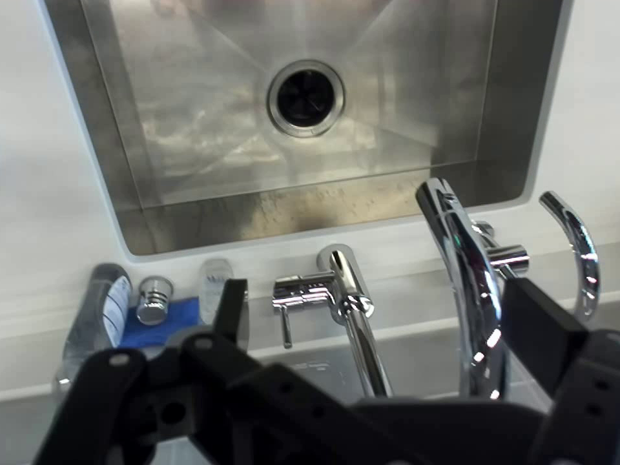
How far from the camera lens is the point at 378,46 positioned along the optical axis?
0.706 meters

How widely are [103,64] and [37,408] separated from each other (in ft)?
1.501

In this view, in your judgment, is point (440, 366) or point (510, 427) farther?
point (440, 366)

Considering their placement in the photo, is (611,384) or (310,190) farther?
(310,190)

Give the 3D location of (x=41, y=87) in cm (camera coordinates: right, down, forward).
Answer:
(-28.5, -15.4, 49.2)

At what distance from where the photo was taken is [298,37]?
0.681m

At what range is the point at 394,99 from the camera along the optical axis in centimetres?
75.3

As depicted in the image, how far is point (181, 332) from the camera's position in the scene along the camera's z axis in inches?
23.57

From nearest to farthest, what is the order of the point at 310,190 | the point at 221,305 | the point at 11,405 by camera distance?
the point at 221,305 < the point at 11,405 < the point at 310,190

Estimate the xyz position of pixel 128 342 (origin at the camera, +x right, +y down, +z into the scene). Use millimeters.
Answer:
(-233, 141, 597)

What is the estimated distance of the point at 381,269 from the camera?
0.696m

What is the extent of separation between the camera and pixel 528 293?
0.476 feet

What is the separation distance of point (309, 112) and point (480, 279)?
495 millimetres

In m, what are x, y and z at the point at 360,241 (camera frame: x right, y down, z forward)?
(0.069, 0.012, 0.664)

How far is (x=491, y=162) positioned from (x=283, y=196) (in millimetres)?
343

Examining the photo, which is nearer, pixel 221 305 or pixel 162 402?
pixel 162 402

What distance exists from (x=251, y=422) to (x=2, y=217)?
588mm

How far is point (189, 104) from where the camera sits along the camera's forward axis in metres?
0.700

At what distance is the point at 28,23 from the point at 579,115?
65.1cm

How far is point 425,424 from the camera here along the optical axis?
3.59 inches

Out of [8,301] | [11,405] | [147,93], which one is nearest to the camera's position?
[11,405]

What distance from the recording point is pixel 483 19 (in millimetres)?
710

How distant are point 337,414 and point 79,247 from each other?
590 millimetres
